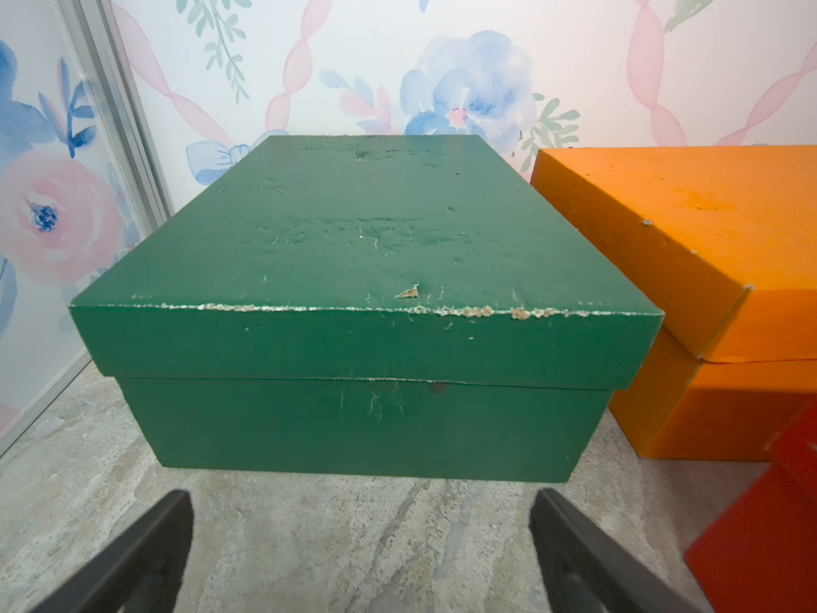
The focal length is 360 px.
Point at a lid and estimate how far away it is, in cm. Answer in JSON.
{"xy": [362, 256], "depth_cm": 17.8}
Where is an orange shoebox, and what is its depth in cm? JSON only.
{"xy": [740, 232], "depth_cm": 19.0}
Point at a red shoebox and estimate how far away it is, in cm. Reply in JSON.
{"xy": [786, 554], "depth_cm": 13.1}
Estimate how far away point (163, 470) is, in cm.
22.1
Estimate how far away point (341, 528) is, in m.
0.191
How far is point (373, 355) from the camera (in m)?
0.156
